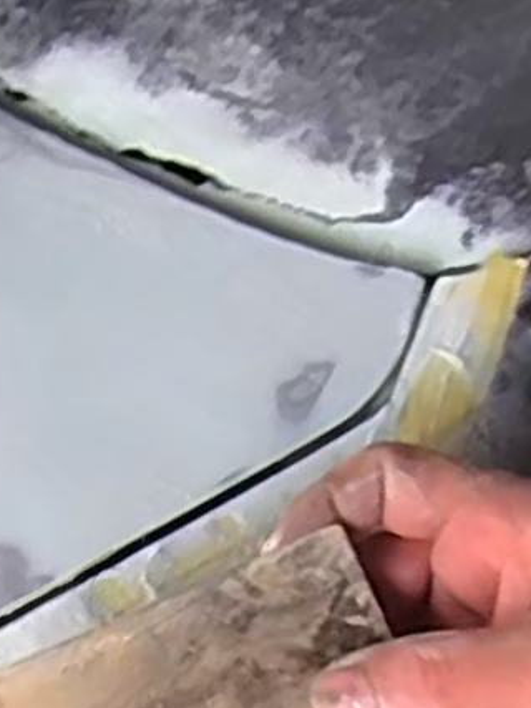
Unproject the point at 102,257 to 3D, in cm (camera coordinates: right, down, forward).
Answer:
(-5.8, -3.3, 40.0)

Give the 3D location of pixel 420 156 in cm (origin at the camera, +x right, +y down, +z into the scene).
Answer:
(5.6, -7.1, 43.9)

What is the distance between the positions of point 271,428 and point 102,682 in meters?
0.11

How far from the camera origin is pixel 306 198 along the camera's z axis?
1.432ft

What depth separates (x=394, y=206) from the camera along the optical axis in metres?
0.44

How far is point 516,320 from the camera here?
16.26 inches

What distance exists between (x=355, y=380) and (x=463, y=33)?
0.15m

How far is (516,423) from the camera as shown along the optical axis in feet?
1.34

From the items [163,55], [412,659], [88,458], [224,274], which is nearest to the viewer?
[412,659]

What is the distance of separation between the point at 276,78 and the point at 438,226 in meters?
0.08

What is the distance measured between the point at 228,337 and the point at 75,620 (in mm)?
114

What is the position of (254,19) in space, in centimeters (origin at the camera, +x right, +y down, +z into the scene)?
(-0.6, -12.6, 45.7)

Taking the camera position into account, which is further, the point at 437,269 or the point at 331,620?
the point at 437,269

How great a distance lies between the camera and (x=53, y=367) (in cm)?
37.7

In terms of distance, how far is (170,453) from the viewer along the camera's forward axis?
368mm

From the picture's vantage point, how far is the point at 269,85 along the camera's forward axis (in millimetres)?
449

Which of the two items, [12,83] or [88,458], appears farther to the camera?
[12,83]

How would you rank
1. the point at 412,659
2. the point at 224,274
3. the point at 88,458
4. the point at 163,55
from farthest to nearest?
the point at 163,55
the point at 224,274
the point at 88,458
the point at 412,659

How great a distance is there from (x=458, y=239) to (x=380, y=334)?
0.06 metres

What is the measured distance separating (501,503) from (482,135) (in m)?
0.17

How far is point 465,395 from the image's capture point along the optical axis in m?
0.40

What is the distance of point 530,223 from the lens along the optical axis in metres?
0.43

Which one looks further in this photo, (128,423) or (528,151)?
(528,151)
